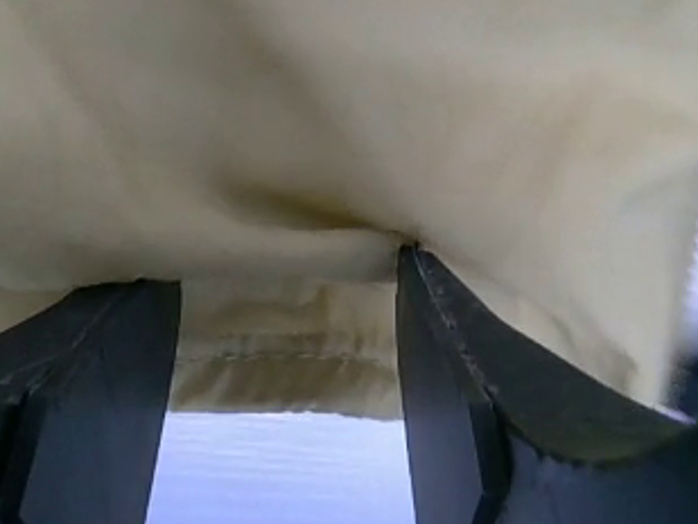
Tell me how far into the scene the point at (100, 95) sits, measured from the camera. Measure in cm.
13.2
Where along the depth axis is the point at (105, 100), counting from the camera? Measure in cm.
13.3
From the camera, how far is the point at (211, 409)? Measure in cm.
16.3
From the camera's point of view, is the point at (247, 482) or the point at (647, 416) farther away?
point at (247, 482)
The point at (12, 369) and the point at (283, 278): which one is nearer to the camera?
point at (12, 369)
